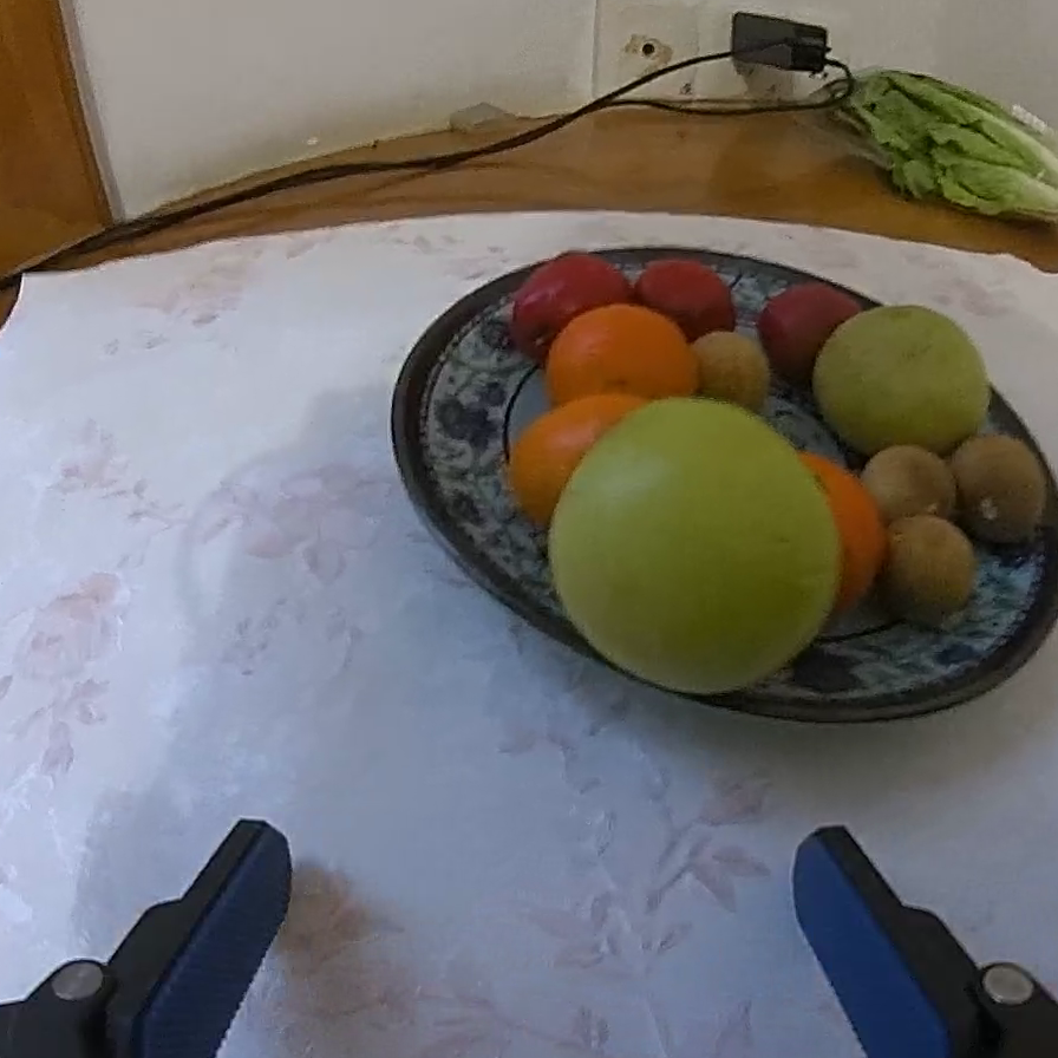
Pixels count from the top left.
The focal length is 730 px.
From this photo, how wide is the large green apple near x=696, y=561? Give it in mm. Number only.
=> 42
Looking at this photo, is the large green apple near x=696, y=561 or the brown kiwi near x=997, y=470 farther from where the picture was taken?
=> brown kiwi
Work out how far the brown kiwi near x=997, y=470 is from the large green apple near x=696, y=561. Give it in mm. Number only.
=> 108
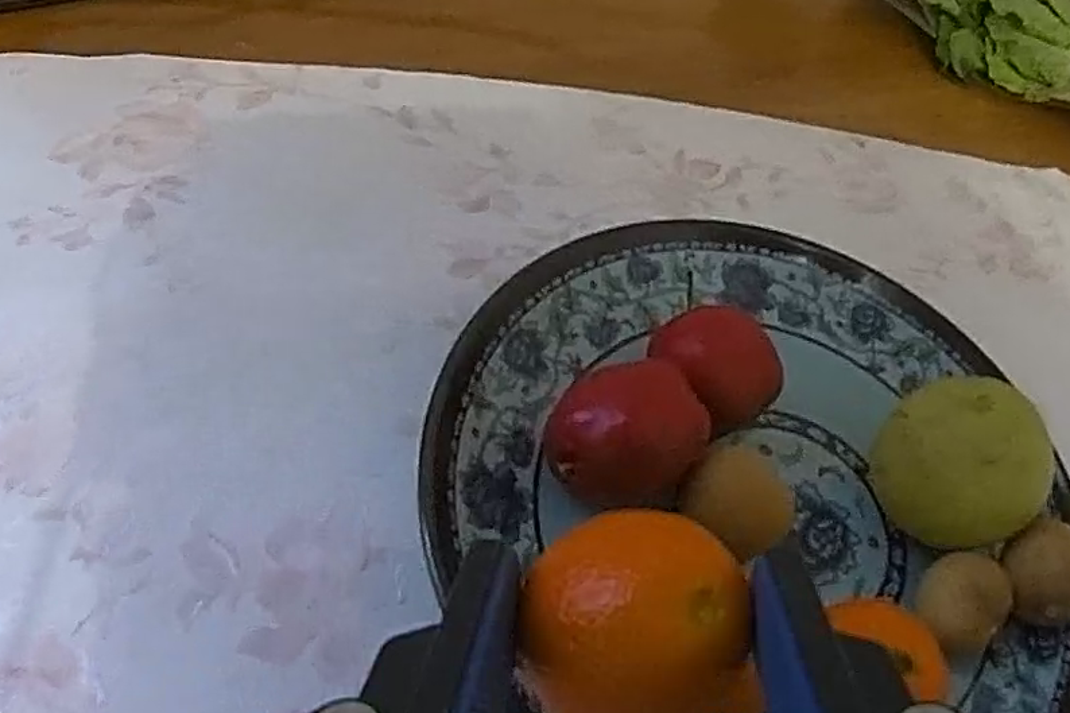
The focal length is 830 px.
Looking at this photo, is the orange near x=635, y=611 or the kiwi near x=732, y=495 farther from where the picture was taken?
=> kiwi
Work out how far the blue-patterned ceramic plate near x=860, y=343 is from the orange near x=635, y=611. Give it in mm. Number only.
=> 151
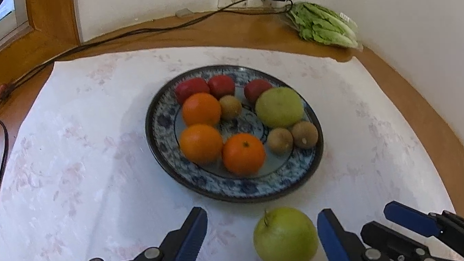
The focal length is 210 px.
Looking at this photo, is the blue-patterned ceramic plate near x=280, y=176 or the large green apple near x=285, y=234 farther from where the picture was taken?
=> blue-patterned ceramic plate
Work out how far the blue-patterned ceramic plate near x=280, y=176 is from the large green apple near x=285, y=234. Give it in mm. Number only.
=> 70
